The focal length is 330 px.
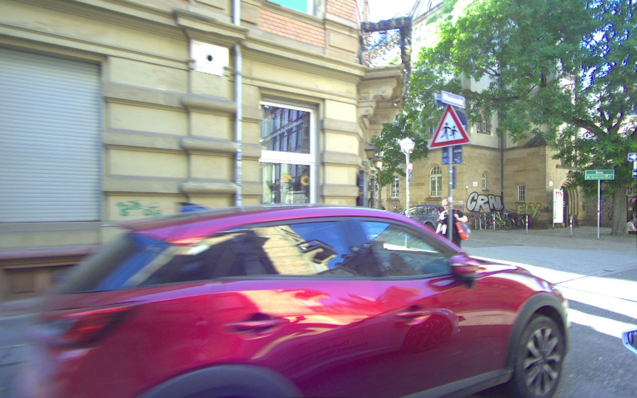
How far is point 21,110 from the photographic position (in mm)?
4523

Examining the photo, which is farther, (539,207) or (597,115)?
(539,207)

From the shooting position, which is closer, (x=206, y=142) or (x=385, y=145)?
(x=206, y=142)

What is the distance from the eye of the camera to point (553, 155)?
17.7m

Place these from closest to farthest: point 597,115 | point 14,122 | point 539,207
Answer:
point 14,122 → point 597,115 → point 539,207

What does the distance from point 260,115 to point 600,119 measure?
19368mm

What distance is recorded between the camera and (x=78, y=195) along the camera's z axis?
4.88 meters

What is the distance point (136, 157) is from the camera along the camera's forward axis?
5.03 metres

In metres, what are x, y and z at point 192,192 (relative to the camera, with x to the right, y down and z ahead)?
(-2.07, -0.14, 5.28)

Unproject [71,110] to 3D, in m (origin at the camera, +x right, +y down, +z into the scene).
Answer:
(-3.68, -1.29, 4.82)

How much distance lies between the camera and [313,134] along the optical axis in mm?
7011

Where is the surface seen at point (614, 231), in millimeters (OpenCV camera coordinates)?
(13868, 1379, 15448)

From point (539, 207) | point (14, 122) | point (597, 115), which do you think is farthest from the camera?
point (539, 207)

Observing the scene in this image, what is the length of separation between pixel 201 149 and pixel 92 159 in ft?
5.19

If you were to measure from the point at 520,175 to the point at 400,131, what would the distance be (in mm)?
8305

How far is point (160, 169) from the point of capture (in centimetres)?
517

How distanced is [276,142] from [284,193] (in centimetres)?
493

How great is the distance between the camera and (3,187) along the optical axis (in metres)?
4.45

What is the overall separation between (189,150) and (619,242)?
1578 centimetres

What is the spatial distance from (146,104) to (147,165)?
0.91m

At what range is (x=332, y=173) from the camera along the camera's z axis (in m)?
6.89

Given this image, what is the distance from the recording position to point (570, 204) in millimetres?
22603

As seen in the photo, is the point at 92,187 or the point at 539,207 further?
the point at 539,207
